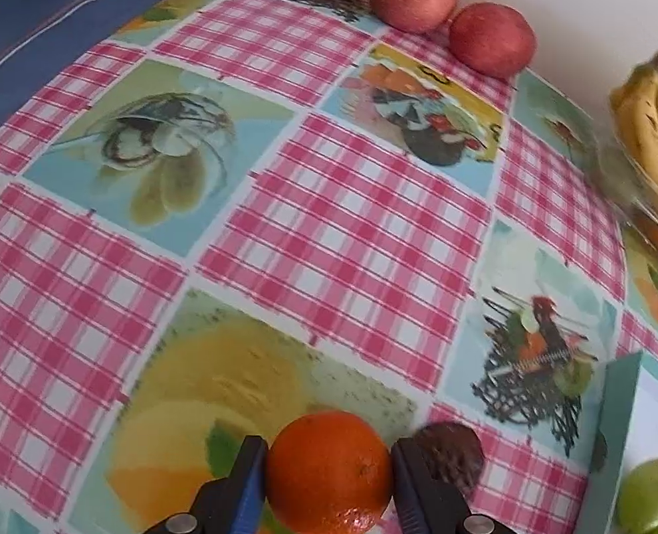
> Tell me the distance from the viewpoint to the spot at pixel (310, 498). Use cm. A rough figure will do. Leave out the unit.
9
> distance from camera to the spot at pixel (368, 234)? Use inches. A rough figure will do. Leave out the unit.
8
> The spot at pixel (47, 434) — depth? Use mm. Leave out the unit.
123
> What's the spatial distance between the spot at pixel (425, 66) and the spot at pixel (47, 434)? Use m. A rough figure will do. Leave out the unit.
0.34
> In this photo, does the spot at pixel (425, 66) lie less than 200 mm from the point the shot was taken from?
no
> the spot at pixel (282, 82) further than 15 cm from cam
yes
